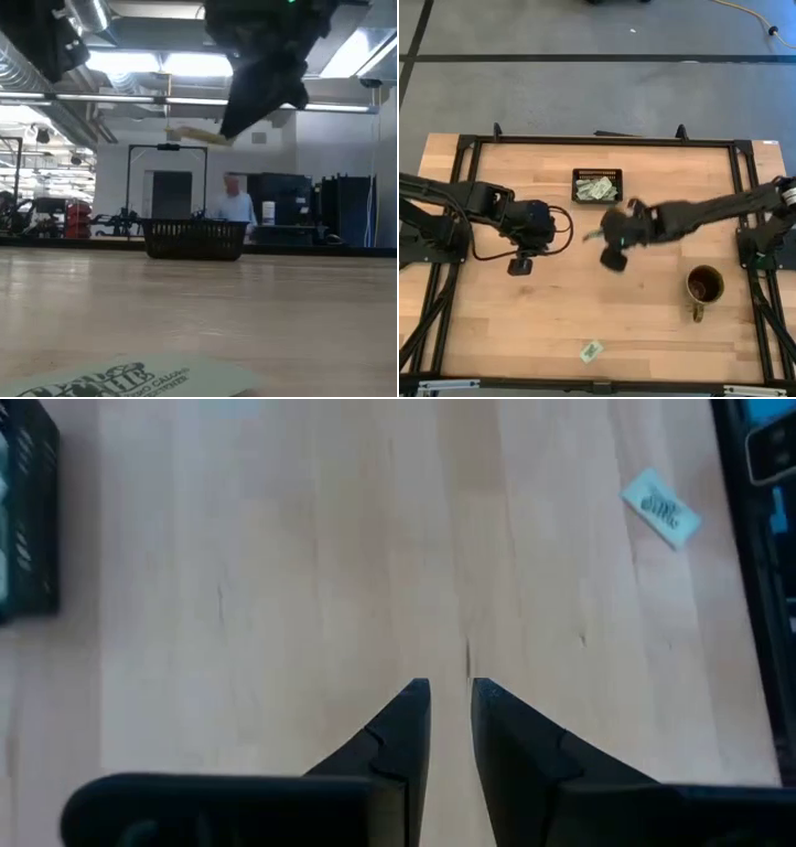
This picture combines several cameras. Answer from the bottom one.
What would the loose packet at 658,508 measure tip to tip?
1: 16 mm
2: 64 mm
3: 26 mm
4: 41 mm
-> 2
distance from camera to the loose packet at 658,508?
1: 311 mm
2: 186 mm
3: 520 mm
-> 1
